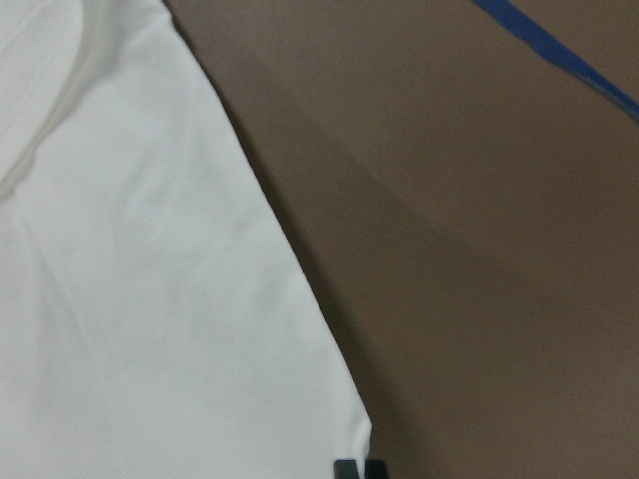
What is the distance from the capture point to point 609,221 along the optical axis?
207 millimetres

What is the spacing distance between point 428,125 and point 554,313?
0.10 meters

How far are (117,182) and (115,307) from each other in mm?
67

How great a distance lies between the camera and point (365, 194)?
0.23 metres

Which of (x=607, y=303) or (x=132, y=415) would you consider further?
(x=132, y=415)

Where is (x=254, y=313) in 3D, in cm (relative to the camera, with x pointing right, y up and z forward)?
(-3.4, -3.8, 23.2)

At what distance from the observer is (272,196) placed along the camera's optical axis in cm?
23.2

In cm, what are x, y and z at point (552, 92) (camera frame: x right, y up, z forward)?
(10.5, 6.6, 20.9)

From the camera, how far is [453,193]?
0.715 feet

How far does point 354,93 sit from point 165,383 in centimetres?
17.6

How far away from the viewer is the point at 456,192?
0.22m

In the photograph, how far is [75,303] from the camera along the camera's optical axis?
0.25 metres

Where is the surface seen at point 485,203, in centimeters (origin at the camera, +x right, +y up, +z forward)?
(7.7, 1.6, 21.6)

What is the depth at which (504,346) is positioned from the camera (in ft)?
0.71

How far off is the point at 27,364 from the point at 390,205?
0.21 m

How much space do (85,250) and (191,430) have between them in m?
0.11

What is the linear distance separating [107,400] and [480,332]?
0.20 meters

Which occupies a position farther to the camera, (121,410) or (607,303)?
(121,410)

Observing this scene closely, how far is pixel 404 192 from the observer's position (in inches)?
8.73

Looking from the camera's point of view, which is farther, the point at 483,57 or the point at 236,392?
the point at 236,392

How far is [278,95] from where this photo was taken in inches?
9.03
